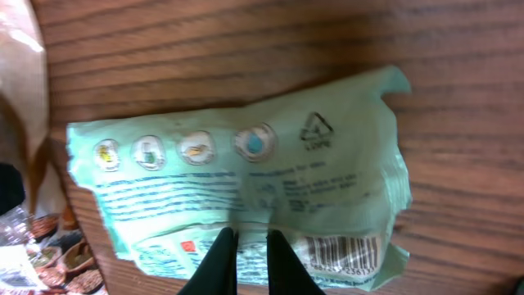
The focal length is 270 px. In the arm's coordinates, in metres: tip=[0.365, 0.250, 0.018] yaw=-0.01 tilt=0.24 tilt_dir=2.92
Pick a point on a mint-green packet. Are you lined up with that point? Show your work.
Mint-green packet: at (245, 164)
Where the gripper would land: (259, 242)
Offset right in the picture ≈ -0.005 m
Offset up in the picture ≈ 0.029 m
Picture right, in the arm's axes = (cos(yaw), sin(yaw)) = (cos(-0.01), sin(-0.01)) = (1.000, -0.010)
Picture up, in the arm's axes = (-sin(yaw), cos(yaw)) = (0.010, 1.000)
Move = offset right · picture right + offset up · picture up = -0.005 · (1.000, -0.010) + 0.029 · (0.010, 1.000) = (-0.005, 0.029) m
Target = tip + move = (0.365, 0.250) + (-0.005, 0.029) = (0.360, 0.279) m
Distance to move = √((-0.005)² + 0.029²) = 0.029 m
Lined up (within 0.02 m)? 0.029 ≥ 0.02, so no
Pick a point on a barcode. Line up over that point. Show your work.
Barcode: at (348, 251)
Where the gripper would land: (259, 242)
Offset right in the picture ≈ 0.031 m
Offset up in the picture ≈ 0.001 m
Picture right, in the arm's axes = (cos(yaw), sin(yaw)) = (cos(-0.01), sin(-0.01)) = (1.000, -0.010)
Picture up, in the arm's axes = (-sin(yaw), cos(yaw)) = (0.010, 1.000)
Move = offset right · picture right + offset up · picture up = 0.031 · (1.000, -0.010) + 0.001 · (0.010, 1.000) = (0.031, 0.001) m
Target = tip + move = (0.365, 0.250) + (0.031, 0.001) = (0.396, 0.251) m
Distance to move = √(0.031² + 0.001²) = 0.031 m
Already lined up (within 0.02 m)? 0.031 ≥ 0.02, so no
